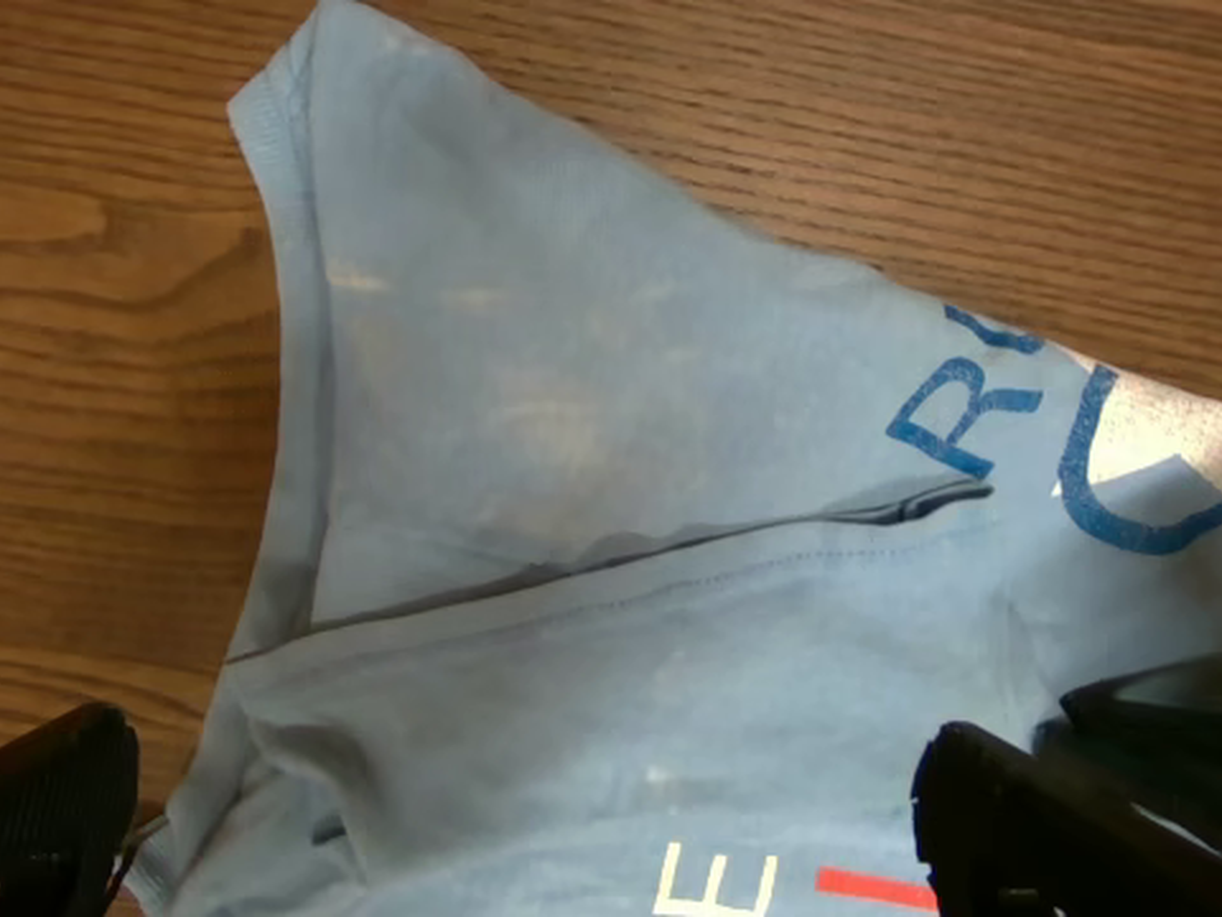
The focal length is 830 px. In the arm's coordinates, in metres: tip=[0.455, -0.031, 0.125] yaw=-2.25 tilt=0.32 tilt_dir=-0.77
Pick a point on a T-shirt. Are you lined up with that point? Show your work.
T-shirt: pixel (719, 520)
Going straight down, the gripper lands at: (516, 523)
Error right in the image ~ 0.054 m
Error up in the image ~ 0.002 m
Image right, in the arm's axes = (cos(yaw), sin(yaw)) = (cos(-2.25), sin(-2.25)) = (-0.628, -0.778)
Image up, in the arm's axes = (-sin(yaw), cos(yaw)) = (0.778, -0.628)
Move = error right * image right + error up * image up = 0.054 * (-0.628, -0.778) + 0.002 * (0.778, -0.628) = (-0.032, -0.043) m
Goal = tip + move = (0.455, -0.031) + (-0.032, -0.043) = (0.423, -0.074) m
Distance to move = sqrt((-0.032)**2 + (-0.043)**2) = 0.054 m
Lined up (within 0.02 m)? 0.054 >= 0.02, so no
